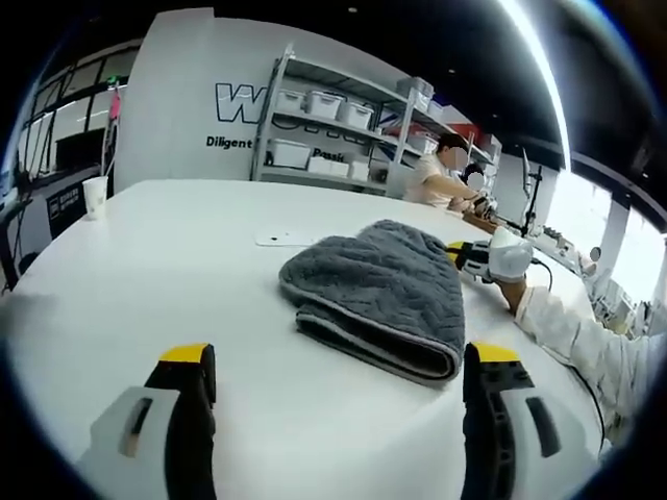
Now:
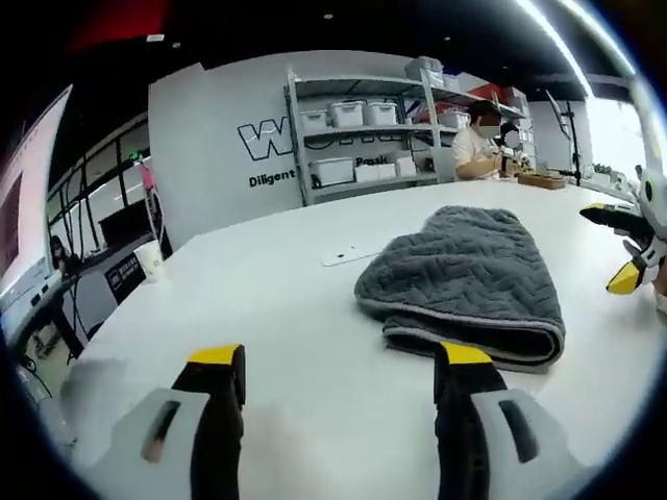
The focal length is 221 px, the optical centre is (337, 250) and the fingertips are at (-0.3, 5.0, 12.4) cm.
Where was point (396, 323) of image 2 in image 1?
[309, 311]
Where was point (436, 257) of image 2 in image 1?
[360, 264]
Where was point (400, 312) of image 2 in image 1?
[315, 302]
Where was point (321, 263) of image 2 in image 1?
[255, 240]
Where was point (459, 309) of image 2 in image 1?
[367, 313]
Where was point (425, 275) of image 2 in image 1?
[346, 276]
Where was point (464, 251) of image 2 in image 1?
[388, 265]
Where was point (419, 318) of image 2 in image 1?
[331, 312]
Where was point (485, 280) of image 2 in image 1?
[399, 296]
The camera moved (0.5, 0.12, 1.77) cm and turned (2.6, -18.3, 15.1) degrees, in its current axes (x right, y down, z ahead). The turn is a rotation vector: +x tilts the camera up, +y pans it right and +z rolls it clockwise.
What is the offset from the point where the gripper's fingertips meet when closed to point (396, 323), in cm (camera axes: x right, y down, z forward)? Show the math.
Same point in image 1: (309, 311)
Lens distortion: small
Corrected for the turn = (309, 311) rotated by (-2.6, 18.3, -15.1) degrees = (399, 319)
Parallax in y = 319 − 323 = -4 px, too small to triangulate
Depth by eye ≈ 16.5 cm
Right of the camera ≈ 4.7 cm
Down from the camera ≈ 5.9 cm
From the fingertips = (right, down, depth) − fingertips = (4.7, 5.9, 16.5) − (-0.3, 5.0, 12.4) = (5.0, 0.9, 4.1) cm
Between the fingers? no
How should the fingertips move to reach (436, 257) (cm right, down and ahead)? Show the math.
Same point in image 1: (360, 264)
Lens distortion: small
Corrected for the turn = (360, 264) rotated by (-2.6, 18.3, -15.1) degrees = (441, 259)
Parallax in x = 441 − 436 = 5 px, too small to triangulate
Depth by eye ≈ 20.3 cm
Right of the camera ≈ 9.8 cm
Down from the camera ≈ 0.8 cm
From the fingertips = (right, down, depth) − fingertips = (9.8, 0.8, 20.3) − (-0.3, 5.0, 12.4) = (10.1, -4.2, 7.9) cm
Between the fingers? no
